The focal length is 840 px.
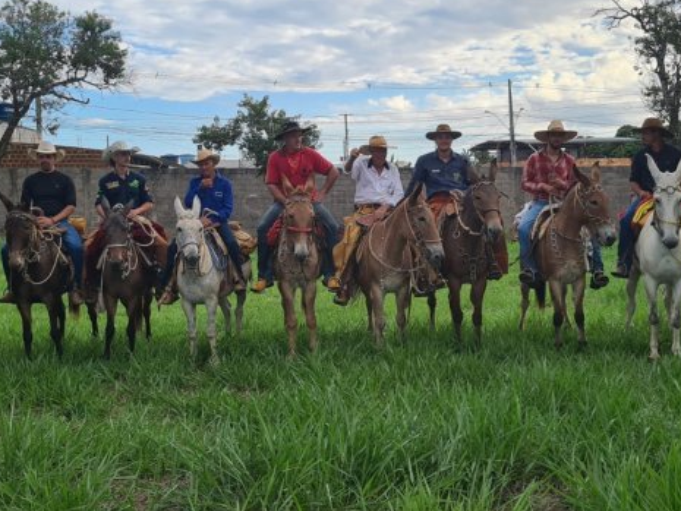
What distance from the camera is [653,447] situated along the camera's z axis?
17.1 ft

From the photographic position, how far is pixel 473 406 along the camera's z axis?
5846 millimetres

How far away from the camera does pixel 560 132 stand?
415 inches

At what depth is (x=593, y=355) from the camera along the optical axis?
876 centimetres

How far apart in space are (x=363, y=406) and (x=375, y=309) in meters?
3.77

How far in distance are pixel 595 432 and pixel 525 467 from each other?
59 cm

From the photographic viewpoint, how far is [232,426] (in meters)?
5.87

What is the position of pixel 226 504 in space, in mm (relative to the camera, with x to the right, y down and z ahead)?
(-629, 1365, 4756)

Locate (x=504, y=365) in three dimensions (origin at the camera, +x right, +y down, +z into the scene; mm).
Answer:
(1520, 1008, 7879)

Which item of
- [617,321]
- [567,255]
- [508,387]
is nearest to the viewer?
[508,387]

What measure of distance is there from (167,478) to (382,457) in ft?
4.50

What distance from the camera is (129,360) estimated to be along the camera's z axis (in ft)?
29.7

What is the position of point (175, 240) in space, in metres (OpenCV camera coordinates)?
(-1.85, -0.17, 9.47)

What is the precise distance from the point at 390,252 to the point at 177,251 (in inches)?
96.8

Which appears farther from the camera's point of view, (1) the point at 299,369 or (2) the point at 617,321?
(2) the point at 617,321

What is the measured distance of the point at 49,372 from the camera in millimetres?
8277

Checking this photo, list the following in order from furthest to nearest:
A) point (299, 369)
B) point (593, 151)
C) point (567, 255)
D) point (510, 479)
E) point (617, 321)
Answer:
1. point (593, 151)
2. point (617, 321)
3. point (567, 255)
4. point (299, 369)
5. point (510, 479)

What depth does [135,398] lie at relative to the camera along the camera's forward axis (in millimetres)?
7524

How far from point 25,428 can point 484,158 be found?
35823 mm

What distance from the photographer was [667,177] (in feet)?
28.7

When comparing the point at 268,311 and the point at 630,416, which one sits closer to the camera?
the point at 630,416

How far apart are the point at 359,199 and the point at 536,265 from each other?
8.12 ft

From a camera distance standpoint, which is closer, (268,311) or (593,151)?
(268,311)
